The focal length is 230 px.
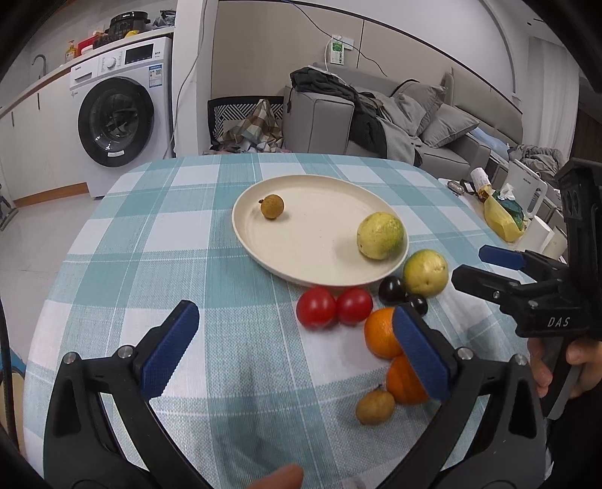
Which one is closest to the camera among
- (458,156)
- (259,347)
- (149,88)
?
(259,347)

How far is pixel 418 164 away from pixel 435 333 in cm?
124.6

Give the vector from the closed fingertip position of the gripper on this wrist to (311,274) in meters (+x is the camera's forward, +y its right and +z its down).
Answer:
(0.084, 0.017, 0.001)

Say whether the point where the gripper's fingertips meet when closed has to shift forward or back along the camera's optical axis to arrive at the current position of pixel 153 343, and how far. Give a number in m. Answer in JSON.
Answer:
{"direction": "back", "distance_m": 0.061}

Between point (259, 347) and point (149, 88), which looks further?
point (149, 88)

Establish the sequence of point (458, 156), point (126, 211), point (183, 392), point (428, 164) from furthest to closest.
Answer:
point (458, 156) > point (428, 164) > point (126, 211) > point (183, 392)

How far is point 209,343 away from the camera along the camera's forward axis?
0.15 meters

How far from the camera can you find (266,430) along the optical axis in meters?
0.11

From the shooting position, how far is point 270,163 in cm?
41.4

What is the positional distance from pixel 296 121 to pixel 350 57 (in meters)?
0.79

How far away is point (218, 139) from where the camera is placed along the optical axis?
4.824ft

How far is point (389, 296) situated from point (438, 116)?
4.974 feet

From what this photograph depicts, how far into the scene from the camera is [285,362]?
0.15 m

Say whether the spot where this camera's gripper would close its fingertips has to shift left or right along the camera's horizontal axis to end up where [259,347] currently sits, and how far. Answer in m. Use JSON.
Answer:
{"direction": "left", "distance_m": 0.026}

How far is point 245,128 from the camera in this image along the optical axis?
4.440 feet

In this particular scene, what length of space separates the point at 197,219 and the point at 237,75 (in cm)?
146.8

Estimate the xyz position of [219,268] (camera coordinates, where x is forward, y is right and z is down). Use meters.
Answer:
(0.213, -0.071, 0.031)

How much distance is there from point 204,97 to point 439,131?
145.6cm

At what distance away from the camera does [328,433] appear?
109mm

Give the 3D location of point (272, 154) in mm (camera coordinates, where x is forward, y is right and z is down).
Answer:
(451, -45, -166)

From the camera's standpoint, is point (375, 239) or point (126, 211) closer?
point (375, 239)

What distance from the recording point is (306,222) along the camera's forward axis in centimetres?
27.5

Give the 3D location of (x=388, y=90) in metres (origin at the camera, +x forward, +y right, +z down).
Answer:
(1.364, 0.702, -1.081)

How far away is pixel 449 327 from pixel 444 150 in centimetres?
151.0

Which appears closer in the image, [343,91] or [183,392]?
[183,392]

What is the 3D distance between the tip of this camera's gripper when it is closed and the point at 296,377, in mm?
66

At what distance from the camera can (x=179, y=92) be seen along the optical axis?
84.0 centimetres
